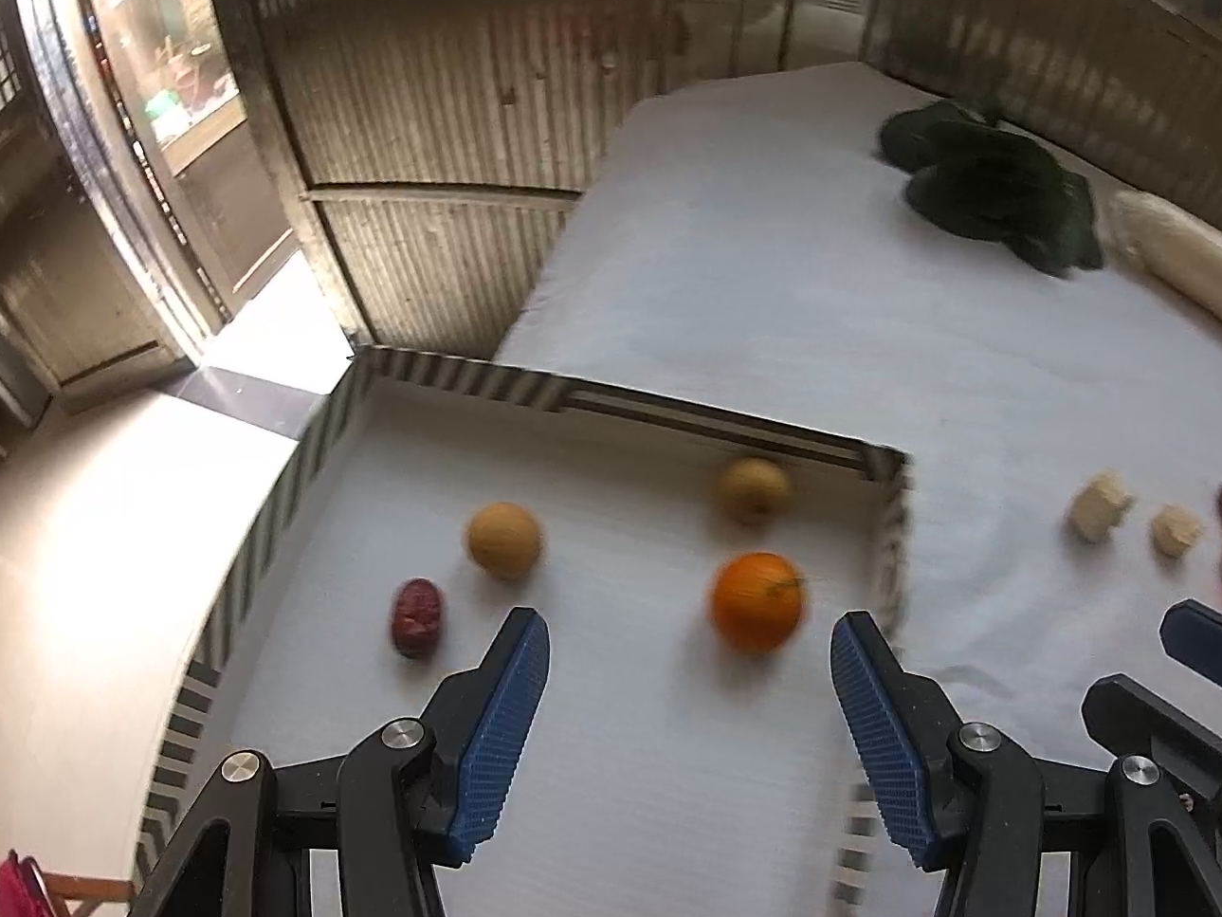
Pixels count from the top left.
Question: Could a parallel gripper set to 10 mm close around the round tan fruit at (502, 538)?
Answer: Nope.

Question: Teleop here, how wide is the orange at (760, 590) so I can set the jaws?
Answer: 29 mm.

Question: How far would I have to move to get from the orange at (760, 590) to the wrinkled red date at (418, 602) in a straight line?
Answer: 113 mm.

Question: Need depth of the orange at (760, 590) from the camera.
Answer: 173 mm.

